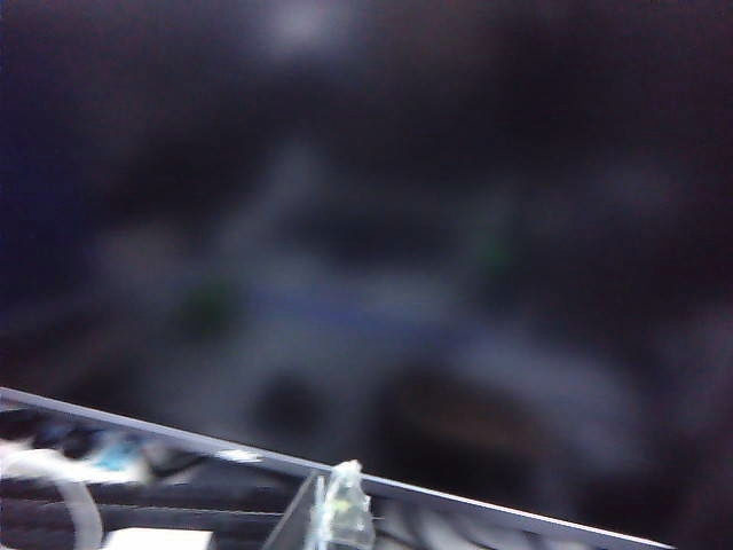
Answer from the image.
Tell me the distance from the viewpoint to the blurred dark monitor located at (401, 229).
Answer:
0.310 meters
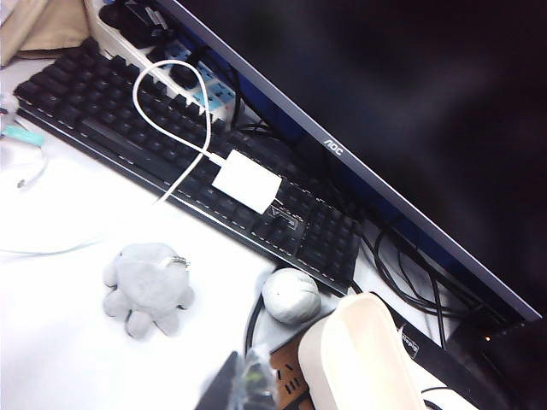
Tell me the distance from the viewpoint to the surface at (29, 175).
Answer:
0.384 meters
